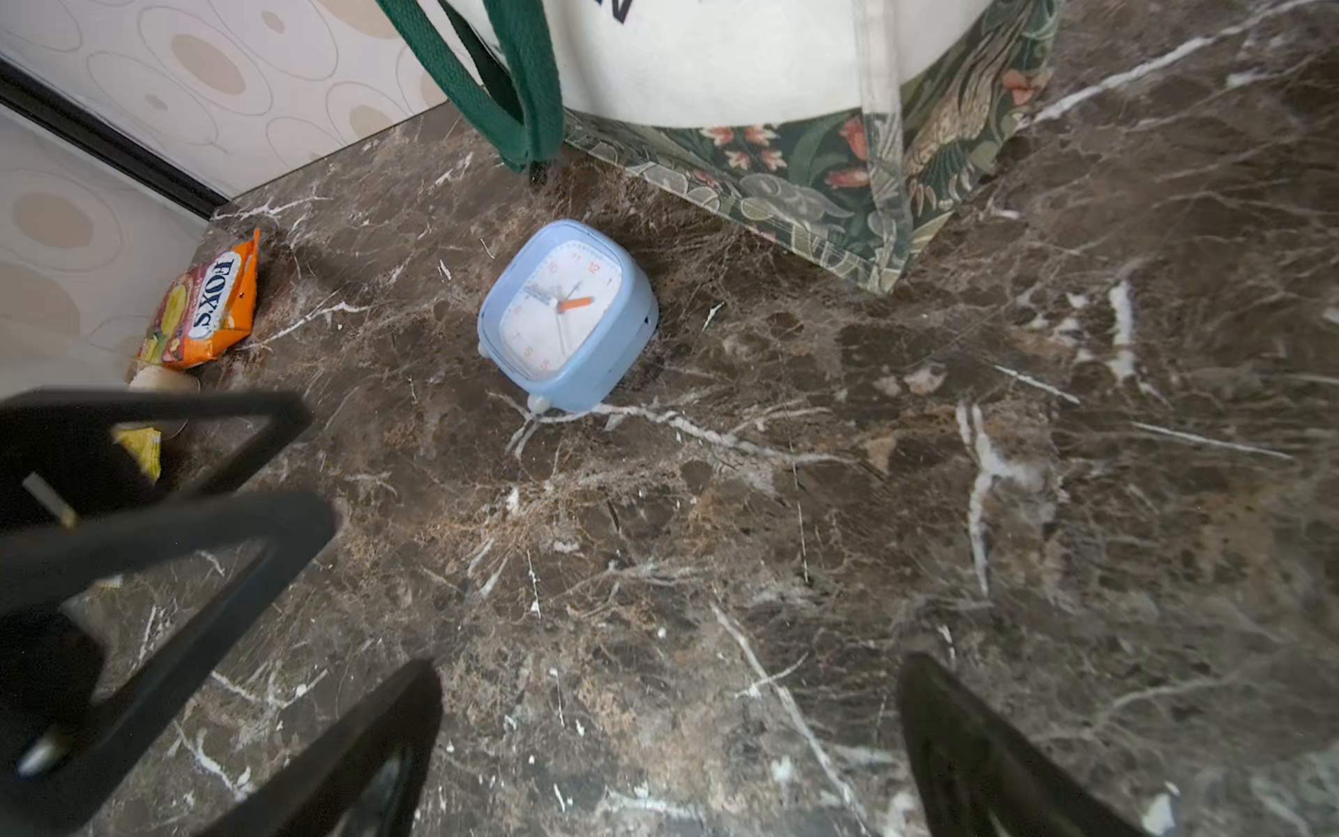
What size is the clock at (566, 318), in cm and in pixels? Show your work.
Actual size ≈ 8.9 cm
Opposite edges: (515, 384), (623, 248)
Size in the image = √((623 - 515)² + (384 - 248)²) = 174 px
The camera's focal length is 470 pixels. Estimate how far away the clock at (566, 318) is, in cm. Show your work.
Distance = focal length × actual size / size in the image = 470 × 8.9 / 174 = 24.0 cm
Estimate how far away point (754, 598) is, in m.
0.206
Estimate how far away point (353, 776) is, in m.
0.072
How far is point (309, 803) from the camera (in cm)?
6.3
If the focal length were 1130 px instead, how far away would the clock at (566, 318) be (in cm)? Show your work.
Distance = focal length × actual size / size in the image = 1130 × 8.9 / 174 = 57.8 cm
